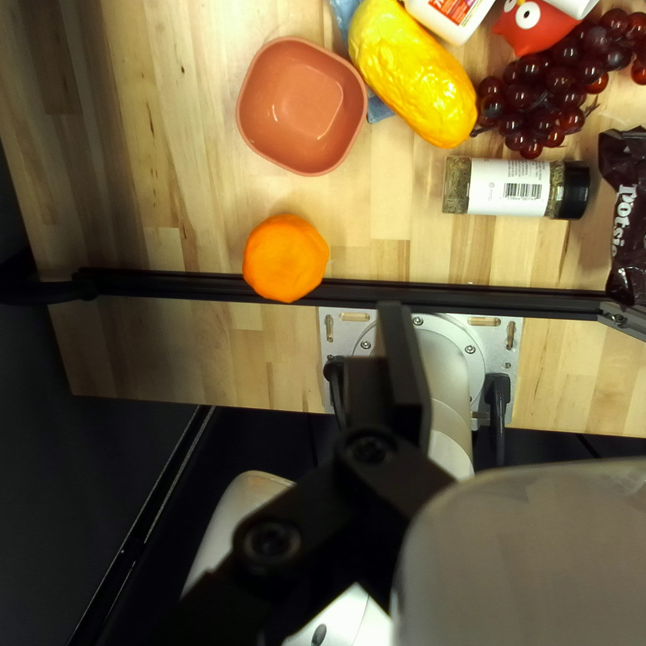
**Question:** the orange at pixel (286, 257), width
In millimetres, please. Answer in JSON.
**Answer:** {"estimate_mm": 69}

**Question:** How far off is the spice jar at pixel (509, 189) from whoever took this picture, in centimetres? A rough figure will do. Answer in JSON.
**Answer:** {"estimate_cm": 47}

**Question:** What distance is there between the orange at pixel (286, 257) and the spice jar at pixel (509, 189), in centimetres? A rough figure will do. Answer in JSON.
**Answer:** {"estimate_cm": 18}

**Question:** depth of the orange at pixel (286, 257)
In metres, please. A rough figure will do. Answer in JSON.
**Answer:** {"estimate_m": 0.52}

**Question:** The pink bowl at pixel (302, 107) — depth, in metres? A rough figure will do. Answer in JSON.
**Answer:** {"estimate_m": 0.50}

